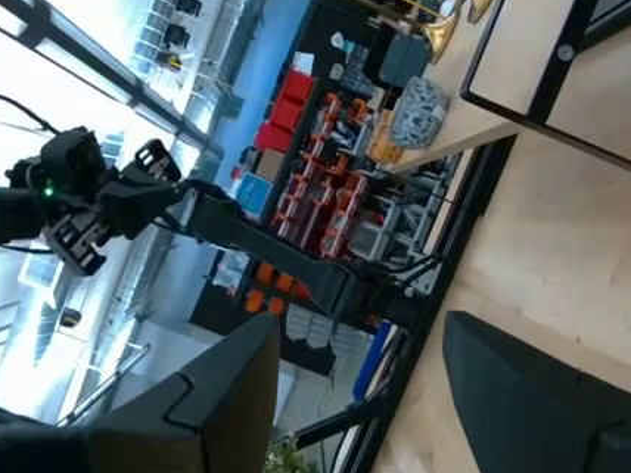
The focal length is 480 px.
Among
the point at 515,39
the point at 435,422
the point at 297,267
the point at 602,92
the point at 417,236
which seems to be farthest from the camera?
the point at 417,236

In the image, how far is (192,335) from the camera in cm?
469.3

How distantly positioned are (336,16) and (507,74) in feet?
16.95

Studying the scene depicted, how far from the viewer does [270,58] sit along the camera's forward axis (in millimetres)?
4625

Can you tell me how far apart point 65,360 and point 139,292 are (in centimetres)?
92.5

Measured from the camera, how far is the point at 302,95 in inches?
92.43

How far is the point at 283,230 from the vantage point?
2.38 m

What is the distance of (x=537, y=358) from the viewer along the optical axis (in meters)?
0.08

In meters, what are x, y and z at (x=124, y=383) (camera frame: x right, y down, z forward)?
(-1.893, 1.464, 4.657)

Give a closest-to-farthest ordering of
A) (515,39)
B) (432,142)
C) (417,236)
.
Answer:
(515,39)
(432,142)
(417,236)

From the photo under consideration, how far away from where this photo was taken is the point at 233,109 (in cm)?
461.5

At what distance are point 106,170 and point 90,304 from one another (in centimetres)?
447.5

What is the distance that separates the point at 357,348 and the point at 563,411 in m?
2.98

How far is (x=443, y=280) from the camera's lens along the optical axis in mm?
666

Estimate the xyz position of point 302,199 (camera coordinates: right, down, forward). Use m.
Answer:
(-0.063, -0.183, 2.407)

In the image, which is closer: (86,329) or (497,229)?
(497,229)

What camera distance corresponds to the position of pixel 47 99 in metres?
3.66

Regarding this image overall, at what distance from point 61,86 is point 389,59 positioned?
2.78 meters

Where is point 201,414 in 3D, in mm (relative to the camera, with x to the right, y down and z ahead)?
(-15, 23, 60)

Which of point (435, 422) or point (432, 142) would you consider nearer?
point (432, 142)

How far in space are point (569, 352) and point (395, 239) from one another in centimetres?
199.0

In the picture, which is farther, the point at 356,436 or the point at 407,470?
the point at 356,436

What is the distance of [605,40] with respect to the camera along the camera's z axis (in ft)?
1.68
